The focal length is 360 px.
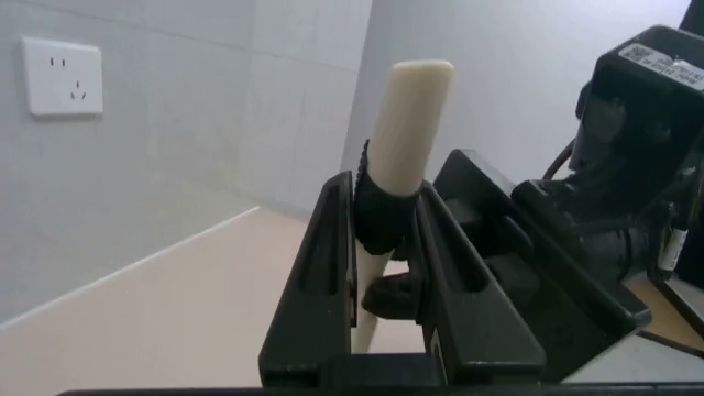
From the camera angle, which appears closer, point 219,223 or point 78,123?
point 78,123

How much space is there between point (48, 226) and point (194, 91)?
303 millimetres

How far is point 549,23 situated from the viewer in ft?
3.337

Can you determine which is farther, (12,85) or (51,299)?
(51,299)

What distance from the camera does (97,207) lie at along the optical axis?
1.700 ft

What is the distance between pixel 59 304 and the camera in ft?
1.655

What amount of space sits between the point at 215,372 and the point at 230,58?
1.794 ft

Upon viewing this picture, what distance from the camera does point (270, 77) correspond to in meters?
0.793

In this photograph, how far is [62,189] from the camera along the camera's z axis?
46.1 centimetres

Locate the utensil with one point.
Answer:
[409, 110]

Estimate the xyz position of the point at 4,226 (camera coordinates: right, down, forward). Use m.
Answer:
(-0.402, 0.024, 0.412)

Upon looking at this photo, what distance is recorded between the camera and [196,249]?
0.719 m

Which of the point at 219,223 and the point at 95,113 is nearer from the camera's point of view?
the point at 95,113

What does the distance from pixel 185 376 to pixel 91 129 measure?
34.6cm

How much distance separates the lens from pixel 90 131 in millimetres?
472

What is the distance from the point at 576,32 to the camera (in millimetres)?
1019

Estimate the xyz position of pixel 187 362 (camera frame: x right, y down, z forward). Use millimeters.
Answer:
(-211, 203, 460)

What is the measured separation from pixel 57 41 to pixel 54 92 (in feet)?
0.191
